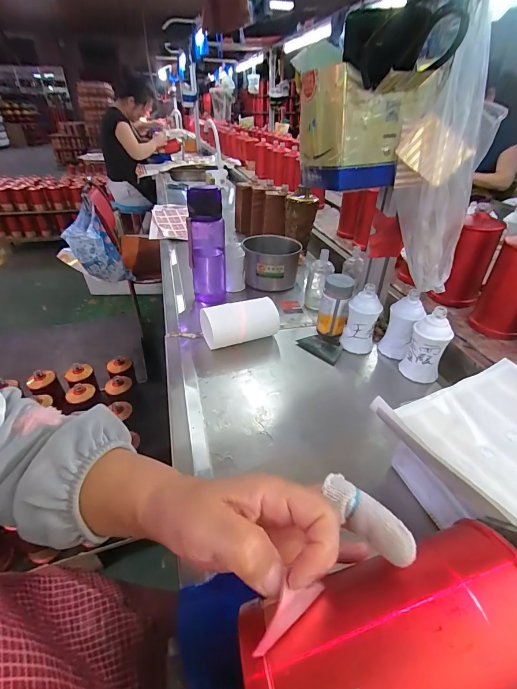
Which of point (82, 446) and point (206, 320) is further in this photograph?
point (206, 320)

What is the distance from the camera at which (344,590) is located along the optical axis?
19.6cm

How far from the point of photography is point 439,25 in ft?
1.332

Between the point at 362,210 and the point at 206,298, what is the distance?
0.571m

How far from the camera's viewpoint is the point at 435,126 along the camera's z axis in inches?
16.59

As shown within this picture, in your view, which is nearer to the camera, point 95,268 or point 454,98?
point 454,98

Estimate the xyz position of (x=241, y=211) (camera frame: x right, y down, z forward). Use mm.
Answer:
(-55, -427, 1064)

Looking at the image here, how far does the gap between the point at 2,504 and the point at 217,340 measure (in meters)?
0.372

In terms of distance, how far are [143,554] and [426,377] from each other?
0.929m

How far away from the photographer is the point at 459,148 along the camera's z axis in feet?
1.351

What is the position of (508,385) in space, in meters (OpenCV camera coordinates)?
(0.322, 0.052, 0.426)

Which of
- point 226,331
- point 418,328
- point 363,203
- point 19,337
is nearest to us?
point 418,328

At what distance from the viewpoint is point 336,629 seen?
6.89 inches

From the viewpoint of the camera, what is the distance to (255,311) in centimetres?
60.2

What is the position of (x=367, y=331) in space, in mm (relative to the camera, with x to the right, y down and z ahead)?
(187, -22, 571)

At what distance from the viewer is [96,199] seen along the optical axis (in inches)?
62.25

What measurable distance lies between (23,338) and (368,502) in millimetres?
1926

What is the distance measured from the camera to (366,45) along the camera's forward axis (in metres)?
0.338

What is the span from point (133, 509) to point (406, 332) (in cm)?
49.1

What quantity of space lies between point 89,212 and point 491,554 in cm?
147.5

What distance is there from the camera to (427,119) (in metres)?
0.418

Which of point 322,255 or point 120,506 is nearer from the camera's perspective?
point 120,506

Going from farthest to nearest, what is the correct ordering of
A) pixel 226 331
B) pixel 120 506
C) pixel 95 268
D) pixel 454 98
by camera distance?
pixel 95 268 > pixel 226 331 > pixel 454 98 > pixel 120 506
